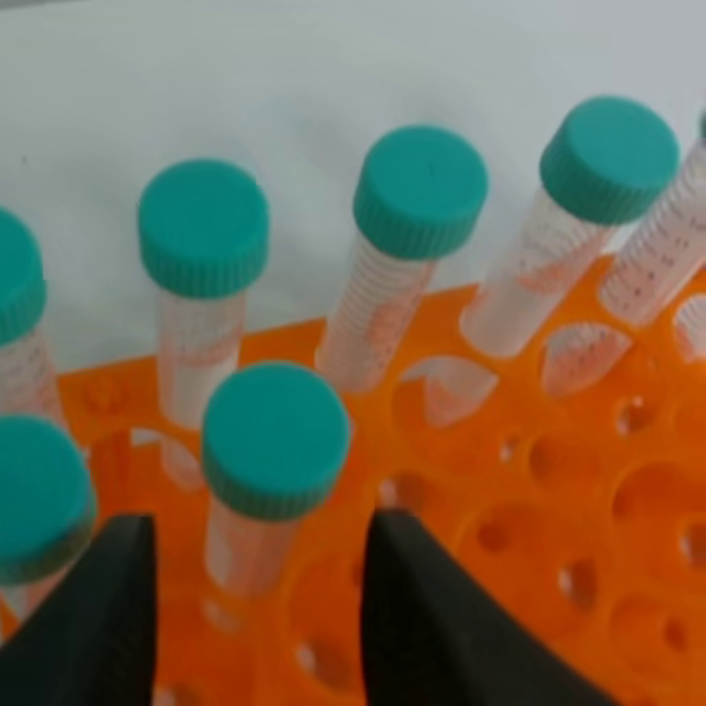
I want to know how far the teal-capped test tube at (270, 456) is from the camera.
roughly 11.5 centimeters

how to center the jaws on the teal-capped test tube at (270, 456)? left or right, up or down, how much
right 0.0 centimeters / up 1.9 centimeters

